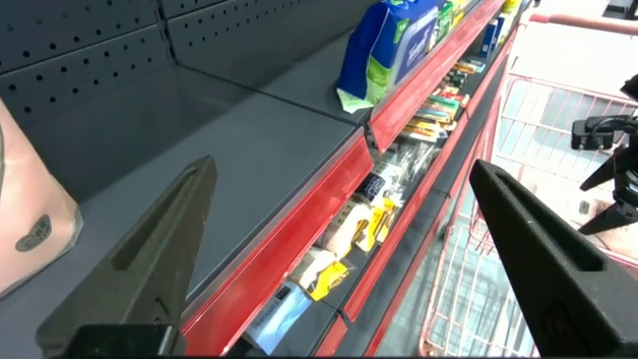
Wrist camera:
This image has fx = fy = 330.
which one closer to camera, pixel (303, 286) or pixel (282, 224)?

pixel (282, 224)

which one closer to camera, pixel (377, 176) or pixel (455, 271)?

pixel (377, 176)

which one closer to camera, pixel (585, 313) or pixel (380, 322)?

pixel (585, 313)

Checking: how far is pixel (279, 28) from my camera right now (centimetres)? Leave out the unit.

58.4

